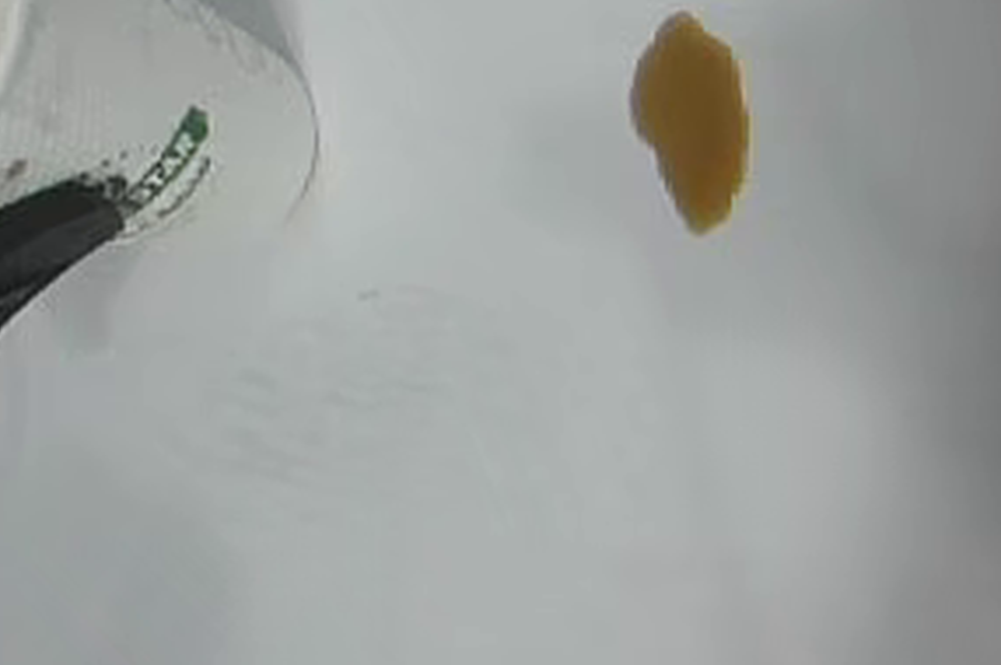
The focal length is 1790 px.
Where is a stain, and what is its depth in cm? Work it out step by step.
Pixel: (687, 96)
Edge pixels: (655, 37), (737, 191)
Apparent span = √((737 − 655)² + (191 − 37)²) = 174 px
True span ≈ 3.9 cm
Depth = focal length × true span / apparent span = 1790 × 3.9 / 174 = 40.1 cm
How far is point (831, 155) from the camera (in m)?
0.360
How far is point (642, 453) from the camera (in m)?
0.392
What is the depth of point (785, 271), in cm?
36.8
